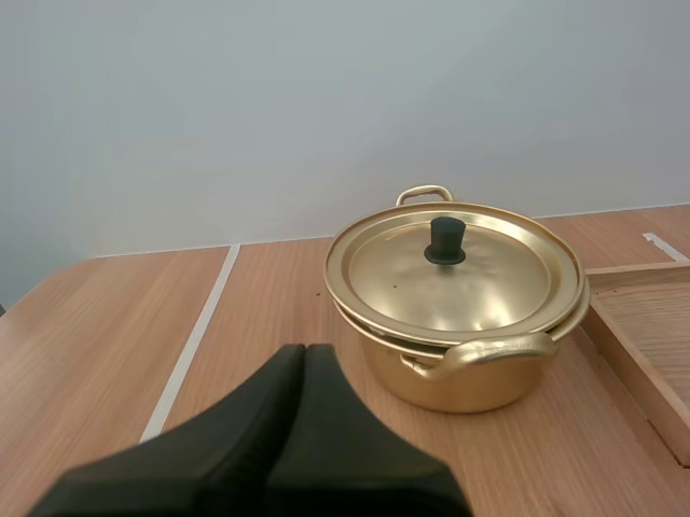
the surface at 46,333 range from camera: 38.5 cm.
larger camera distance the surface at 622,256 or the pot at 465,367: The surface at 622,256.
the surface at 352,183 depth (from camera): 46.9 cm.
camera-to-surface at 345,35 distance: 39.1 cm.
